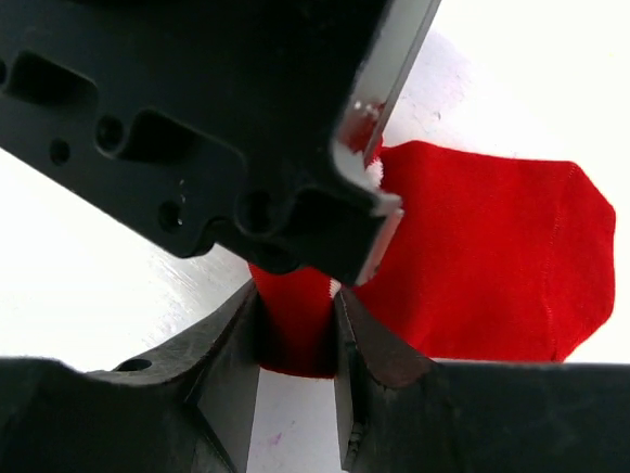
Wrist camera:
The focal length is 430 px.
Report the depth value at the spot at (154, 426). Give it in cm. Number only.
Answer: 5.2
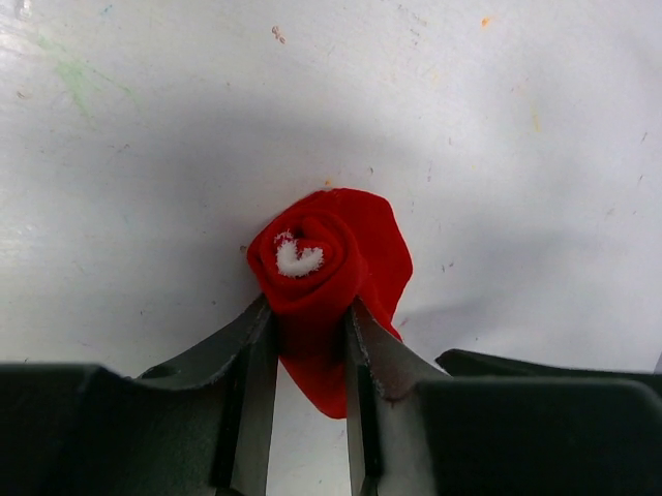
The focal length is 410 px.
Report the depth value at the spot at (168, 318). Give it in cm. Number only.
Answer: 14.5
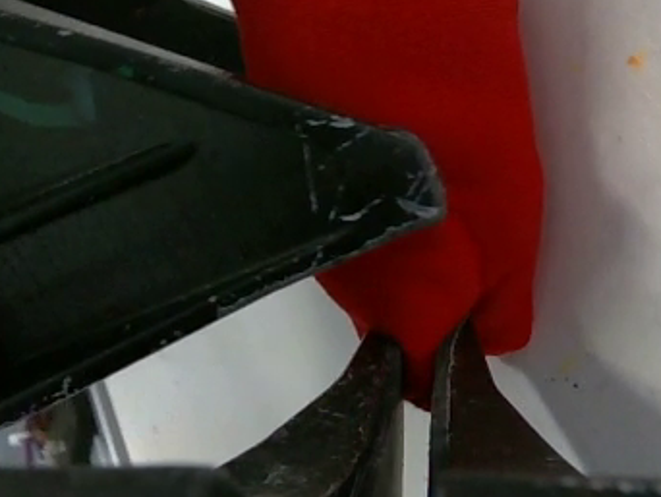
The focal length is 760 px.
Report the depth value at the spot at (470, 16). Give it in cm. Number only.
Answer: 12.0
